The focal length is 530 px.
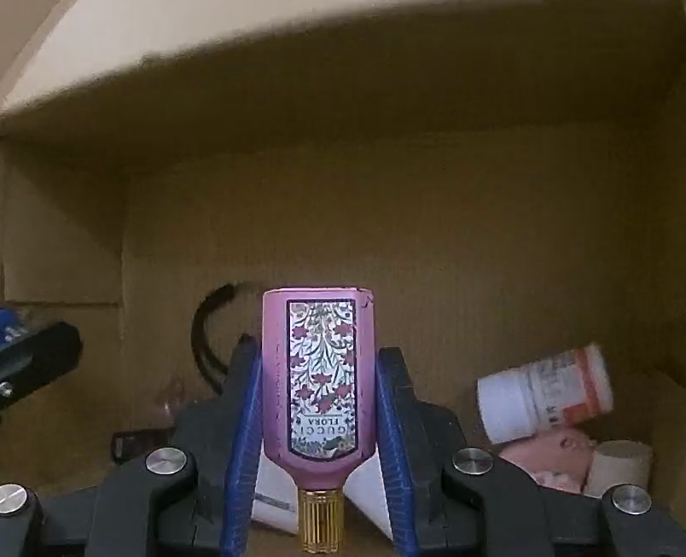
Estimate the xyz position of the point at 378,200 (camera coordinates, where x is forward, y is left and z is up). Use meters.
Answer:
(0.220, -0.015, 0.033)

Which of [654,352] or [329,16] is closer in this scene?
[329,16]

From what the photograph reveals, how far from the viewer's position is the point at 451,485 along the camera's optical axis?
0.076 m

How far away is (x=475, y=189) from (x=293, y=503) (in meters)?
0.147

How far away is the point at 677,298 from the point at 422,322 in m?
0.102

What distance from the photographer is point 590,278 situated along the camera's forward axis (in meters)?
0.186

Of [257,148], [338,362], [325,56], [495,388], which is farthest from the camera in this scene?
[257,148]

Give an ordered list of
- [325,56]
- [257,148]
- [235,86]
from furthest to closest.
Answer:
[257,148]
[235,86]
[325,56]

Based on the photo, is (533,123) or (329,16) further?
(533,123)

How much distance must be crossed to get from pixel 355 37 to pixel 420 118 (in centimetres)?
7.3

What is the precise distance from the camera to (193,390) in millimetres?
258

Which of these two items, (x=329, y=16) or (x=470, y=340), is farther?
(x=470, y=340)

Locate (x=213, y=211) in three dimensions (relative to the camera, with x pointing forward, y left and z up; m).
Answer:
(0.254, 0.064, 0.033)

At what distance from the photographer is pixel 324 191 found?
230 mm

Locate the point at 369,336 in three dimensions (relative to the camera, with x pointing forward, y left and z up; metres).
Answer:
(0.117, -0.006, -0.013)

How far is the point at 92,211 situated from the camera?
0.852 ft

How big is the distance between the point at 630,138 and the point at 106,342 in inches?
10.90

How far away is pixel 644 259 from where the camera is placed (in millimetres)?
177

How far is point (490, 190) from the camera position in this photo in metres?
0.202

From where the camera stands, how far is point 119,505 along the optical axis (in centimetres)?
6.7

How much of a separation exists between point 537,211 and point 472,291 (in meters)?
0.041

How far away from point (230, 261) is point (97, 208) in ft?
0.281

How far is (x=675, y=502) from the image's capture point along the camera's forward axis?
4.96 inches
